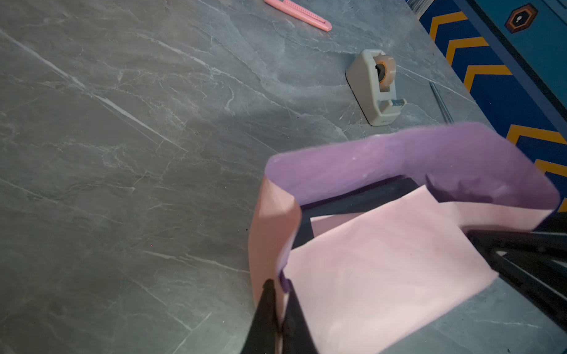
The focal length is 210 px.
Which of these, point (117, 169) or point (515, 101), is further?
point (515, 101)

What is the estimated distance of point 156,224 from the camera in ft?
0.735

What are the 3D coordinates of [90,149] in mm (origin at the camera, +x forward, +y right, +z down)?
(232, -221, -29)

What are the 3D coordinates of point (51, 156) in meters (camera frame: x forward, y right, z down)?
(0.219, -0.252, -0.021)

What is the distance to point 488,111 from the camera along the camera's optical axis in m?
0.507

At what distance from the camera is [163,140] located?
10.15 inches

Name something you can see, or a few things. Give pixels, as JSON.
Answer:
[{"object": "gift box", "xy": [351, 203]}]

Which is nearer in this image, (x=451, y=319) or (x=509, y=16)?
(x=451, y=319)

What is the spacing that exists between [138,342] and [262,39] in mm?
422

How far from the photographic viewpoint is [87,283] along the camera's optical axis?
0.193m

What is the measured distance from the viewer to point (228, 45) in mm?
340

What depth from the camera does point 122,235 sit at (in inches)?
8.38

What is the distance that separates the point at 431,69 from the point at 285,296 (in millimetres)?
583

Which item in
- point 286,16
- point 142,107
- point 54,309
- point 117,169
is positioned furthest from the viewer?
point 286,16

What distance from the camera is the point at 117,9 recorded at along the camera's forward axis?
308 mm

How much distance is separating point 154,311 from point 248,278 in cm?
9.1

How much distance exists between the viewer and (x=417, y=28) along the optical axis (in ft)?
1.716

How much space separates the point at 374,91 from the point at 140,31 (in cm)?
37.5
